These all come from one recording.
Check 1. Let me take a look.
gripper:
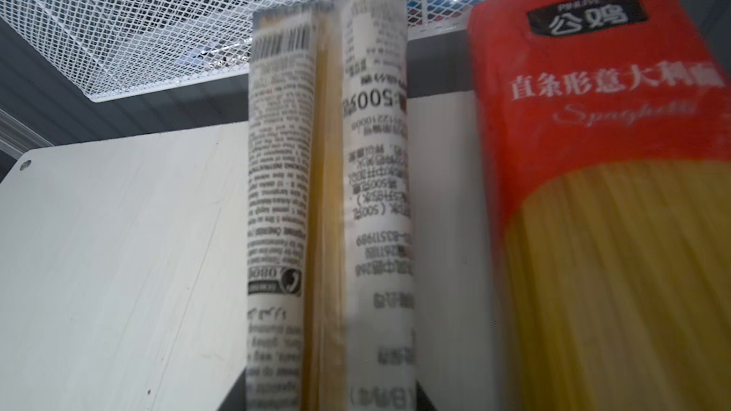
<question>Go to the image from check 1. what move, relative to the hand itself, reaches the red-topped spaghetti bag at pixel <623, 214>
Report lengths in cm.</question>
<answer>right 8.7, then up 4.3, then forward 1.6</answer>
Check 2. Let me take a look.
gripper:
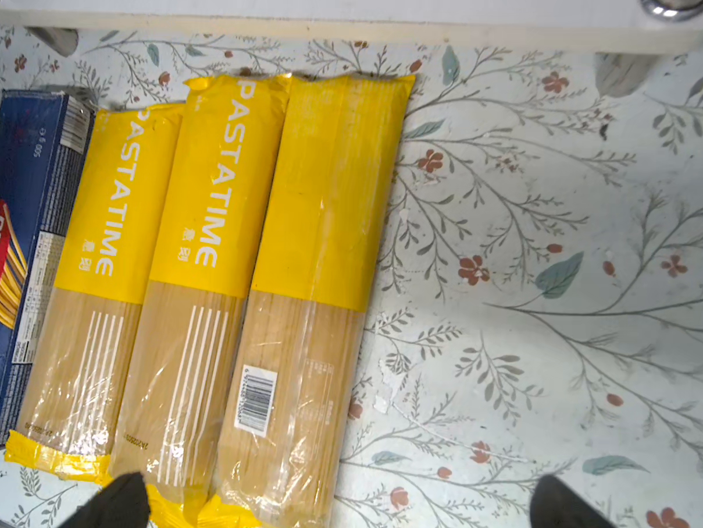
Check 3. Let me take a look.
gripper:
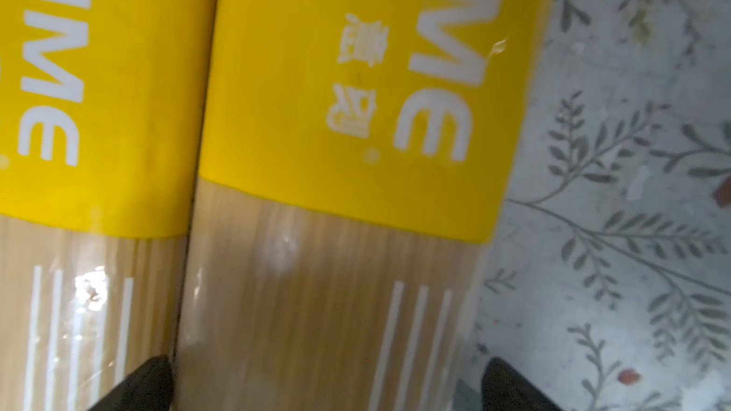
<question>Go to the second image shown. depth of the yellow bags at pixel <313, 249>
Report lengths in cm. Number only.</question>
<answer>25.3</answer>
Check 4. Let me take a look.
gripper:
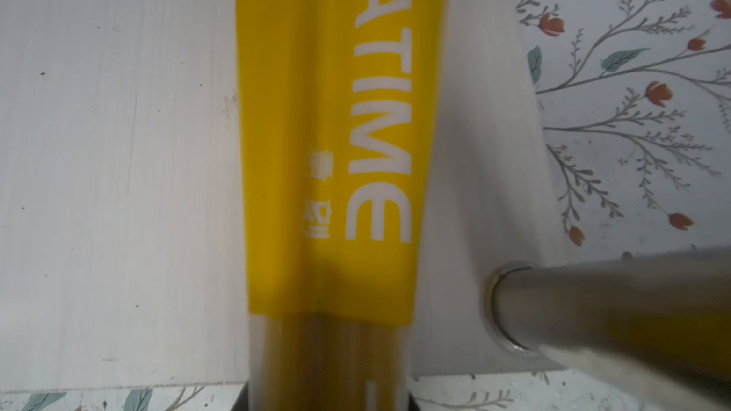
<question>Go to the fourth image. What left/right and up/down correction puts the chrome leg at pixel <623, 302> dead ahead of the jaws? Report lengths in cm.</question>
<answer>right 6.1, then up 4.1</answer>
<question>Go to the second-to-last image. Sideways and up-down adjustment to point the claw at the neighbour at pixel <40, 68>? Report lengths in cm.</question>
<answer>left 6.7, then up 7.9</answer>
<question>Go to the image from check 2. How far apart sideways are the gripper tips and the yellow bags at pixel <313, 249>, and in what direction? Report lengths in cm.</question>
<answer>left 1.3</answer>
